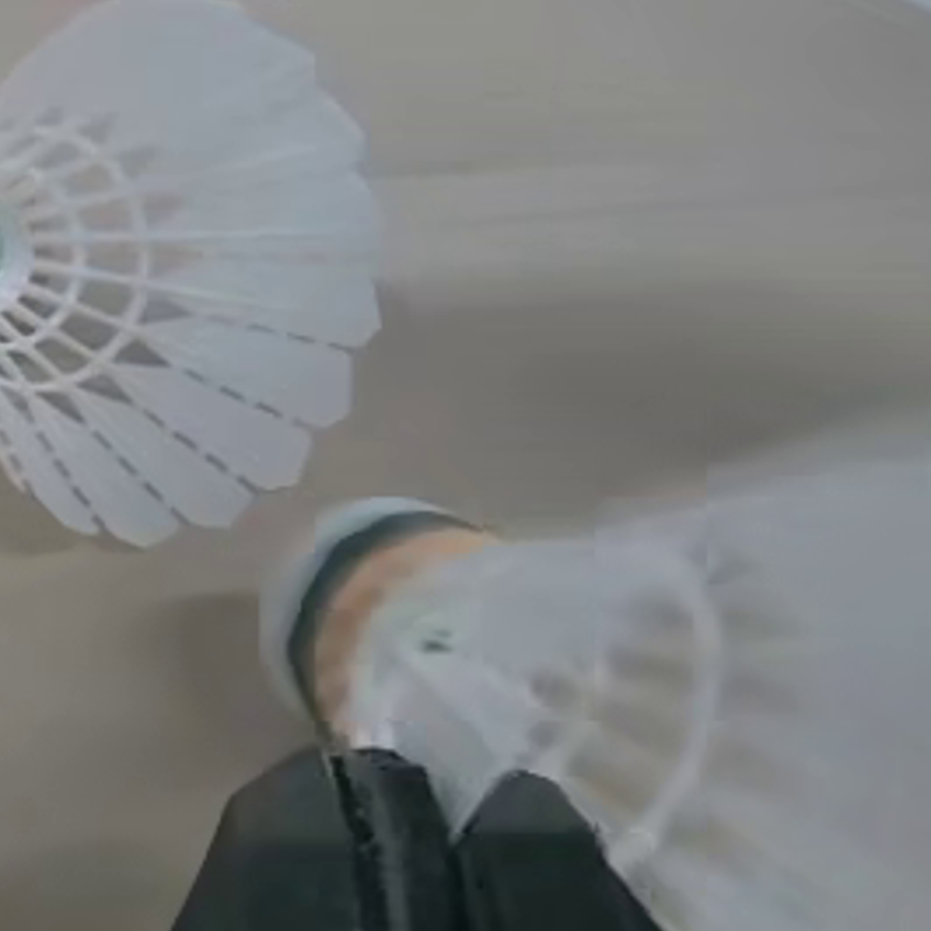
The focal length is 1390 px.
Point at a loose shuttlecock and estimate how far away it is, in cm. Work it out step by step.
Location: (152, 264)
Opposite edges: (24, 59), (297, 478)
Size in the image = √((297 − 24)² + (478 − 59)²) = 500 px
Actual size ≈ 6.1 cm
Depth = focal length × actual size / size in the image = 1390 × 6.1 / 500 = 17.0 cm
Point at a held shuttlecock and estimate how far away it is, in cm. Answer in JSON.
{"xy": [785, 771], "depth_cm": 11.5}
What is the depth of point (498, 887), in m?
0.07
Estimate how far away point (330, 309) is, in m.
0.18
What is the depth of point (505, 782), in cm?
9.4
